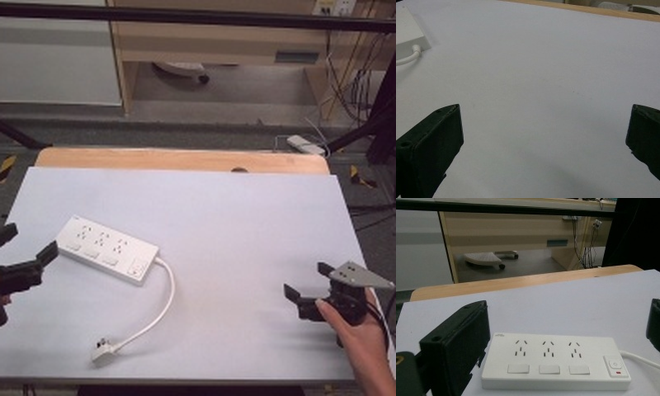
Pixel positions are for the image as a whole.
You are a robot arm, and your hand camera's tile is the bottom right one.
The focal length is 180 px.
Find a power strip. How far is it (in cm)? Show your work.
Pixel: (555, 360)
Opposite edges: (486, 361), (624, 362)
Size in pixels = √((624 − 486)² + (362 − 361)²) = 138 px
Physical size ≈ 21.2 cm
Depth = focal length × physical size / size in pixels = 180 × 21.2 / 138 = 27.7 cm
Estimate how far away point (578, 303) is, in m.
0.451
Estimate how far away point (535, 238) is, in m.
1.531
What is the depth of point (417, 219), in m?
1.113
